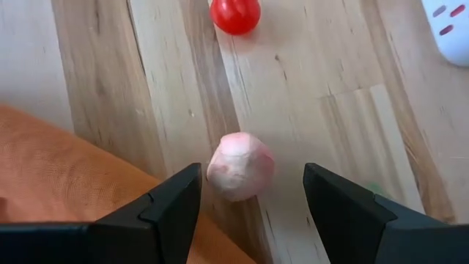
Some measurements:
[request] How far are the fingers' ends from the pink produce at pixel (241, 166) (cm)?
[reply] 0.9 cm
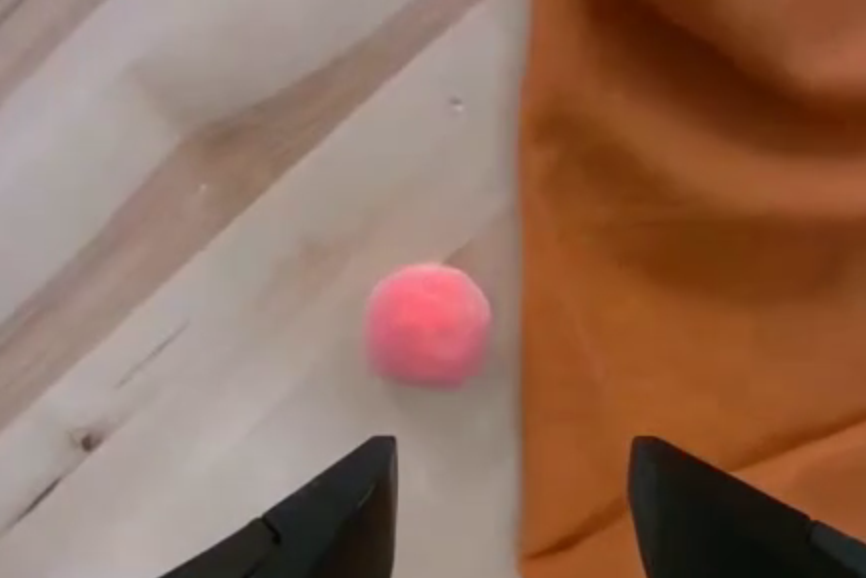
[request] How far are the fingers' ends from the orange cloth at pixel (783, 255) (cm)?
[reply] 9.6 cm
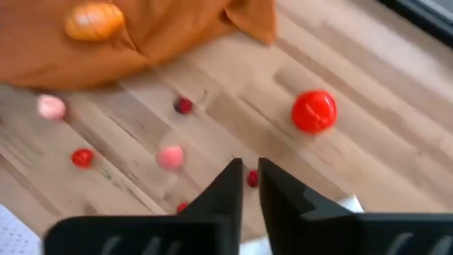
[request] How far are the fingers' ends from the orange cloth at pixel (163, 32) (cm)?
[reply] 26.2 cm
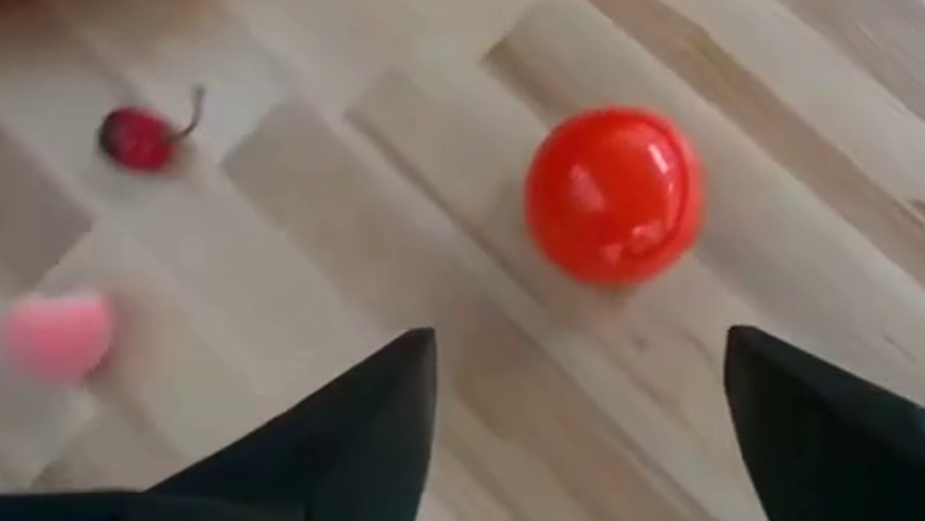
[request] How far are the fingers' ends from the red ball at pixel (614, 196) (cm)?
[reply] 8.8 cm
